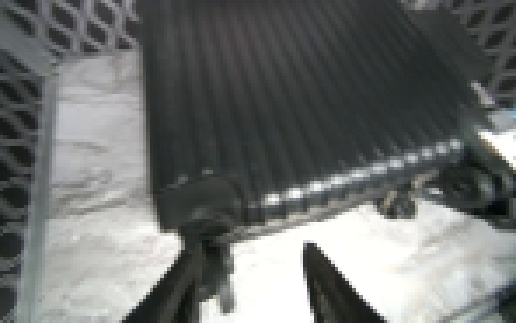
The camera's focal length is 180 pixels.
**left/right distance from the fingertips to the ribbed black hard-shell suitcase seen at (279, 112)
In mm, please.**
Roughly 23 millimetres to the right for the ribbed black hard-shell suitcase seen at (279, 112).

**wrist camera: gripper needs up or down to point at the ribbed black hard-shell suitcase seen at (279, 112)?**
Direction: up.

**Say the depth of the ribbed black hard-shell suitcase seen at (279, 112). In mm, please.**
Around 174 millimetres.

